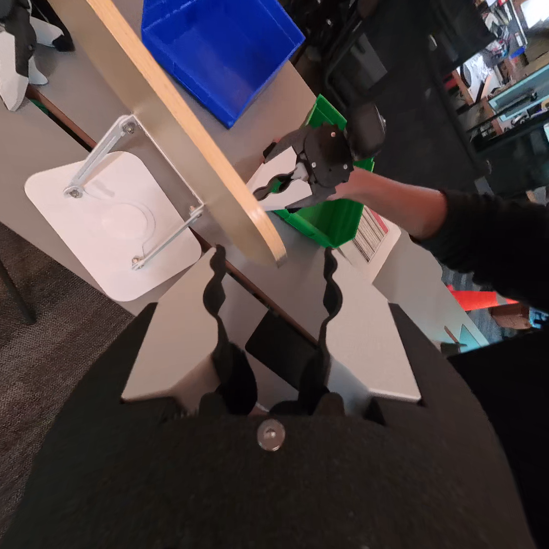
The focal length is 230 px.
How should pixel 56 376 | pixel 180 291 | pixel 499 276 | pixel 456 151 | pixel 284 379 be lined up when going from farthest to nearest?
pixel 56 376 → pixel 456 151 → pixel 284 379 → pixel 499 276 → pixel 180 291

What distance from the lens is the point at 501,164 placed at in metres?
1.768

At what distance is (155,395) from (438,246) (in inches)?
17.20

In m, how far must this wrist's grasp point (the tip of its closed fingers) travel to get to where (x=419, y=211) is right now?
0.315

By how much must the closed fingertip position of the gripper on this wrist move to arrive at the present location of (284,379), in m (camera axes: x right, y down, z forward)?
(0.020, 0.236, 0.334)

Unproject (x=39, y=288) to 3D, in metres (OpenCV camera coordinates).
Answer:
(-0.916, 0.056, 0.898)

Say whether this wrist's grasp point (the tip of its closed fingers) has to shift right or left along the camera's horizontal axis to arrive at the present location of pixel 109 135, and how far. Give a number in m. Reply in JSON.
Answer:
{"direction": "left", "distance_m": 0.214}

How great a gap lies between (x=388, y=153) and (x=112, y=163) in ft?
2.836

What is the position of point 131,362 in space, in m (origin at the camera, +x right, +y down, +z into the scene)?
(-0.043, 0.026, 0.069)

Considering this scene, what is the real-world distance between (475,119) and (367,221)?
6.560 feet

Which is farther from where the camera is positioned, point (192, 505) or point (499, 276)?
point (499, 276)

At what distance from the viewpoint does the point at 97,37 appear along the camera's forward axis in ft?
0.444

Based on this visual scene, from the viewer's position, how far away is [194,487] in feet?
0.139

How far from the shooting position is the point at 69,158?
0.363 metres

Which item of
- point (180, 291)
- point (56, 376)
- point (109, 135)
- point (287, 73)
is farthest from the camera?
point (56, 376)

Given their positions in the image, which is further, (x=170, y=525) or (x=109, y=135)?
(x=109, y=135)

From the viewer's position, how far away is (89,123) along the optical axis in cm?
38.4

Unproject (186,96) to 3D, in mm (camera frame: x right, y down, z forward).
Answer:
(-183, -371, 479)

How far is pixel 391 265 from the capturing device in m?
0.739

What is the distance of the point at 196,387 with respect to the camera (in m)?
0.065

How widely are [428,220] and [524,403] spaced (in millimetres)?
250

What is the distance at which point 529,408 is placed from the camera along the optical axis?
216mm

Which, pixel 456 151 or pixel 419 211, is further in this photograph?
pixel 456 151

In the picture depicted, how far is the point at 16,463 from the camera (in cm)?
79.5

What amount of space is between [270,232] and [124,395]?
0.327 feet

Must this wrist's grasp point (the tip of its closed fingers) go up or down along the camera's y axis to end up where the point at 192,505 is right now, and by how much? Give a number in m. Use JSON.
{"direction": "down", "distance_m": 0.055}

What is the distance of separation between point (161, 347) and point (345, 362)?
0.189 ft
